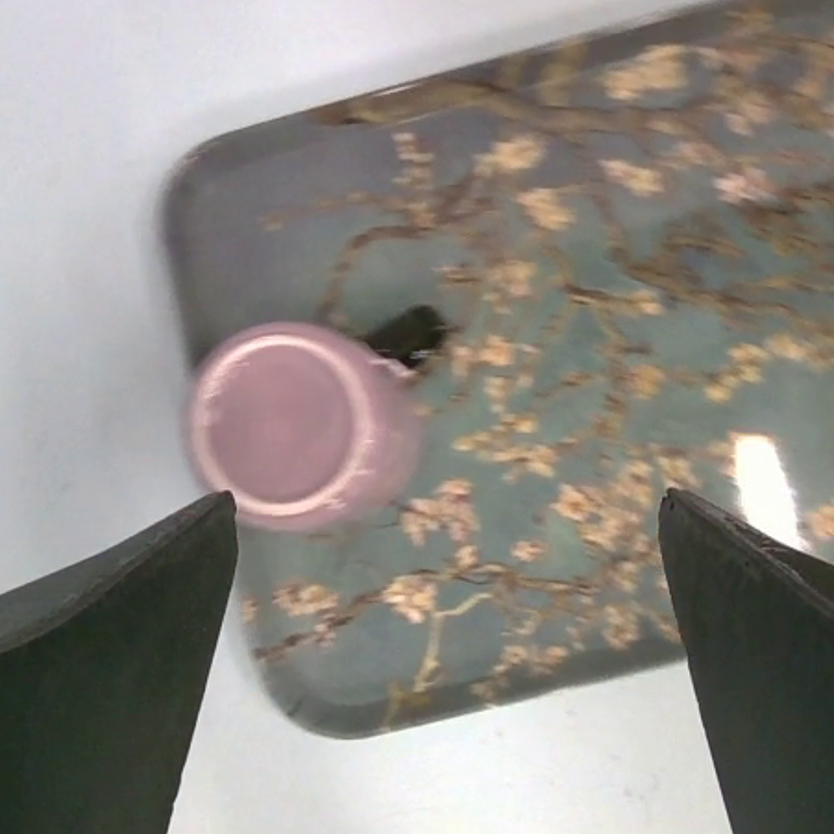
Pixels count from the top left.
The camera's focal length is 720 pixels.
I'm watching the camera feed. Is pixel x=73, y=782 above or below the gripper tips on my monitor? Pixel x=73, y=782 appears below the gripper tips in the image.
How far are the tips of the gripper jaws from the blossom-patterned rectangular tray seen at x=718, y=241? The fingertips are 273 millimetres from the blossom-patterned rectangular tray seen at x=718, y=241.
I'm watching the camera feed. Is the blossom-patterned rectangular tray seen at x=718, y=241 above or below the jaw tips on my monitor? The blossom-patterned rectangular tray seen at x=718, y=241 appears above the jaw tips in the picture.
